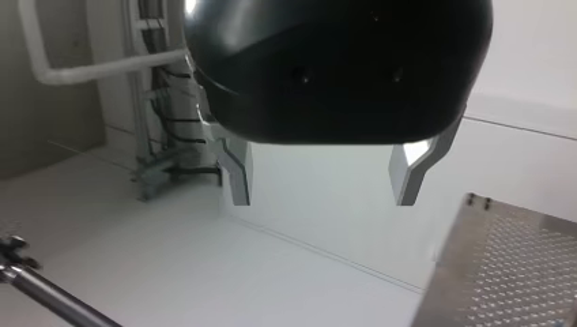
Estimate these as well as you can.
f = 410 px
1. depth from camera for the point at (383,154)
It's 1.396 m away.
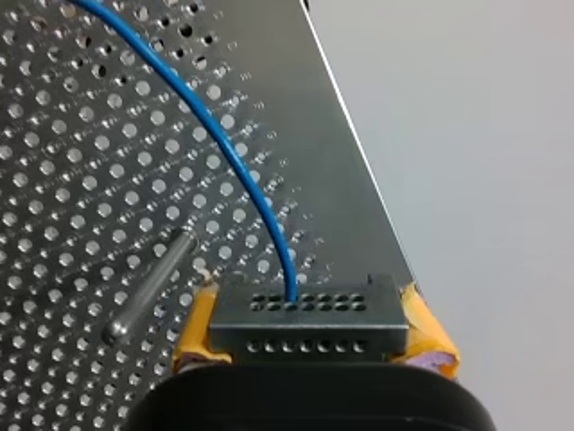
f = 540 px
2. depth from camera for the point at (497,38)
It's 0.360 m away.
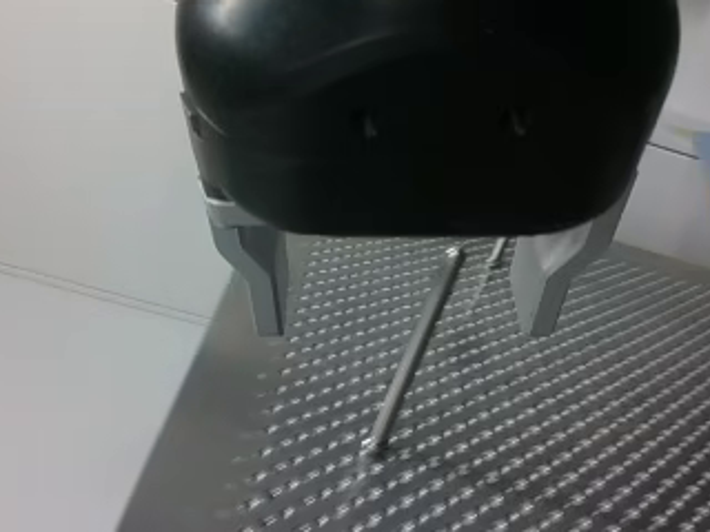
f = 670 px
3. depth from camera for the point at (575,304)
It's 0.693 m away.
